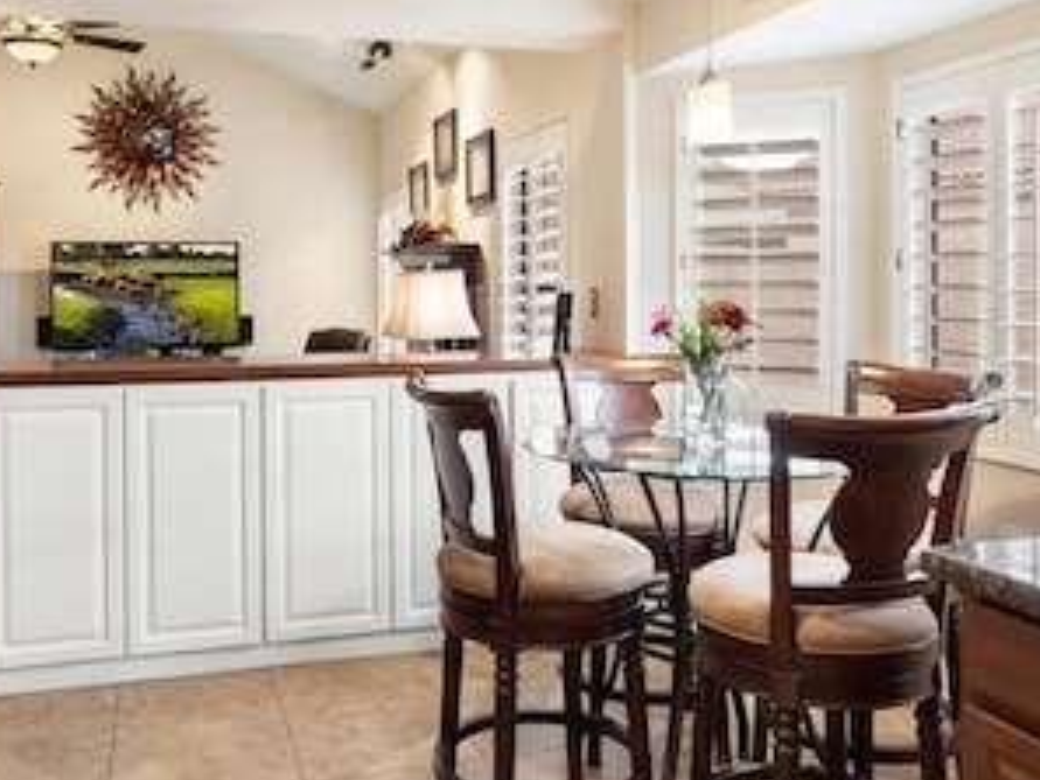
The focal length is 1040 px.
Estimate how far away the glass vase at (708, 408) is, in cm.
278.1
